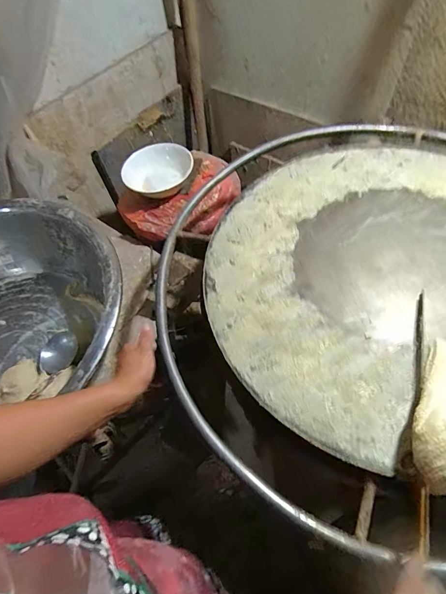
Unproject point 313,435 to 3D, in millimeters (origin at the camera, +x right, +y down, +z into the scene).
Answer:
(119, 181, 468)

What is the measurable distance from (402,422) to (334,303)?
0.635 ft

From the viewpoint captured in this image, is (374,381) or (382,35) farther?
(382,35)

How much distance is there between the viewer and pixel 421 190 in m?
0.680

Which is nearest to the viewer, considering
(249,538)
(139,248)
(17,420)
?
(17,420)

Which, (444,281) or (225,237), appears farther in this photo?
(225,237)

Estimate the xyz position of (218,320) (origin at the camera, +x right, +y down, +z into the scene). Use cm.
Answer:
(-0.7, 3.8, 57.2)

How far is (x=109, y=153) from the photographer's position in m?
1.148

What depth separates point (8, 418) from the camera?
1.297 feet

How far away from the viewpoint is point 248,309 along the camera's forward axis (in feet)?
1.901

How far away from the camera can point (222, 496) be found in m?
1.196

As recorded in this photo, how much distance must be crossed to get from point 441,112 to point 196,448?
123.2 centimetres

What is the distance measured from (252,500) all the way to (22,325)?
876mm

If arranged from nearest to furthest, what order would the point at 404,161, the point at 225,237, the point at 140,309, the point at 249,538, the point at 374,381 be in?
1. the point at 374,381
2. the point at 225,237
3. the point at 404,161
4. the point at 140,309
5. the point at 249,538

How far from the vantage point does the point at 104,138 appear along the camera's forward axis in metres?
1.111

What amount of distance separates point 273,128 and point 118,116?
1.627 feet

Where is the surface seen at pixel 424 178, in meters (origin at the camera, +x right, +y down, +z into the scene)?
(0.391, -0.228, 0.696)

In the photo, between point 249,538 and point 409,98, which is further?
point 249,538

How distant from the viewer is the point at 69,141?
1057 millimetres

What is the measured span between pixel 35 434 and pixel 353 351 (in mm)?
422

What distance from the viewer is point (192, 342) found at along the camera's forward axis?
1.408 meters

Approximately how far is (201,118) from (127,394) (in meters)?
1.115

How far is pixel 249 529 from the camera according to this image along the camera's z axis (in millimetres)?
1124
